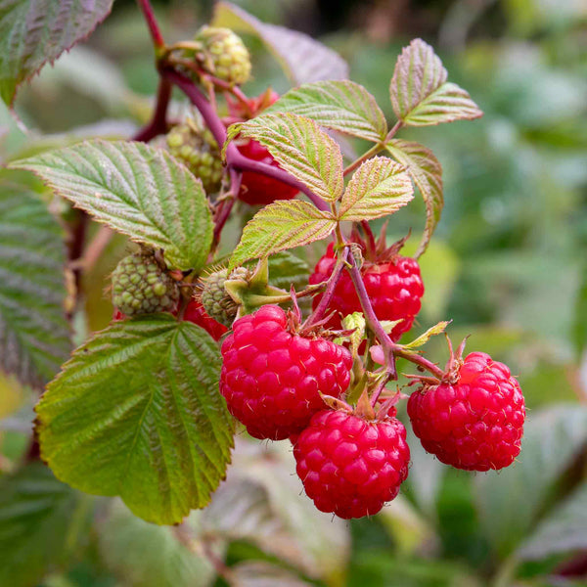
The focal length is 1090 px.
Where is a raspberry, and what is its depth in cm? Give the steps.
Position in the image: (278, 374)
Opposite edges: (222, 352), (338, 396)
Size in the image = sqrt((338 - 222)**2 + (396 - 352)**2) = 124 px
Actual size ~ 1.9 cm
Distance = focal length * actual size / size in the image = 1090 * 1.9 / 124 = 16.7 cm
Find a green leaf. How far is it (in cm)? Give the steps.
Position in the image: (140, 418)
Opposite edges: (130, 320), (154, 521)
Size in the image = sqrt((154 - 130)**2 + (521 - 320)**2) = 202 px
Actual size ~ 3.4 cm
Distance = focal length * actual size / size in the image = 1090 * 3.4 / 202 = 18.3 cm
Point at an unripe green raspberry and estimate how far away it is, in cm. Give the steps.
Position in the image: (197, 154)
Opposite edges: (178, 124), (219, 188)
Size in the image = sqrt((219 - 178)**2 + (188 - 124)**2) = 76 px
Actual size ~ 1.4 cm
Distance = focal length * actual size / size in the image = 1090 * 1.4 / 76 = 20.1 cm
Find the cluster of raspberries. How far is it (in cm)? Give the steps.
Position in the image: (355, 440)
Opposite edges: (220, 384), (517, 449)
Size in the image = sqrt((517 - 220)**2 + (449 - 384)**2) = 304 px
Actual size ~ 4.7 cm
Distance = focal length * actual size / size in the image = 1090 * 4.7 / 304 = 16.9 cm
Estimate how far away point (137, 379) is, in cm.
18.2
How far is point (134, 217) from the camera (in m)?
0.18
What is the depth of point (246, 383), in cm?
16.8
